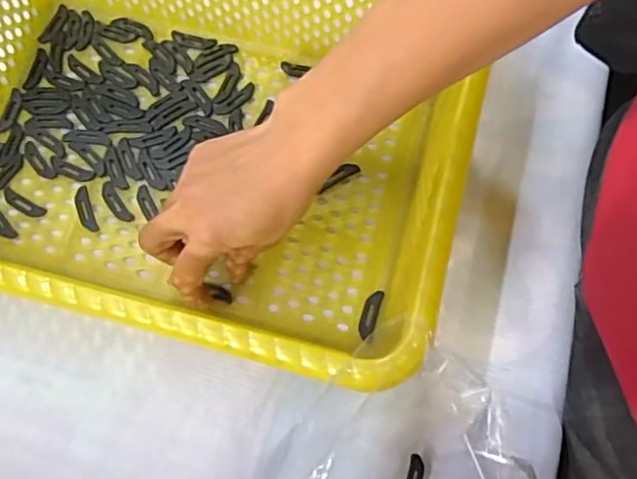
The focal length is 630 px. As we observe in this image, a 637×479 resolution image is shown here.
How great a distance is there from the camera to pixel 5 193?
45.3 centimetres

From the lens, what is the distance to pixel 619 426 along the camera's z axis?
347 millimetres

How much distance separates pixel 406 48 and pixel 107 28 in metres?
0.290

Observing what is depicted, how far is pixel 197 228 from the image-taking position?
0.355m

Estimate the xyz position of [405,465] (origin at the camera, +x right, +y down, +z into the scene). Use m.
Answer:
(0.054, 0.141, 0.393)

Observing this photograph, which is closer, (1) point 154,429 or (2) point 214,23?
(1) point 154,429

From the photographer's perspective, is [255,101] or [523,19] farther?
[255,101]

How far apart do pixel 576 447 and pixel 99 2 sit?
0.465 meters

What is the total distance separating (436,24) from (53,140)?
30.6cm

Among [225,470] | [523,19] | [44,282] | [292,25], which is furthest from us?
[292,25]

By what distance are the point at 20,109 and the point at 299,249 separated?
0.775 ft

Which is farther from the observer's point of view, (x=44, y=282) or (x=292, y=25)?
(x=292, y=25)

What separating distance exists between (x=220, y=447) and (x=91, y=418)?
0.087m

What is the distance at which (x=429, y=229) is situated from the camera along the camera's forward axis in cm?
34.6

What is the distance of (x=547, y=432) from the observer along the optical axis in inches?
15.61

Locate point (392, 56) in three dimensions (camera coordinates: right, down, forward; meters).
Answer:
(0.035, -0.087, 0.299)

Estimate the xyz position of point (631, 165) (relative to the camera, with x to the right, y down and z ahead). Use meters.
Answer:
(0.174, -0.041, 0.350)

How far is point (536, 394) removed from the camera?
40.3 cm

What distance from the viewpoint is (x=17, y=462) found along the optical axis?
404mm

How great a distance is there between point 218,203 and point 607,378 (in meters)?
0.240

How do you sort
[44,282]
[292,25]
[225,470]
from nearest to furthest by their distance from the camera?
[44,282] < [225,470] < [292,25]

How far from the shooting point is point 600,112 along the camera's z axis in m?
0.461

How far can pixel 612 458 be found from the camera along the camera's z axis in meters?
0.357
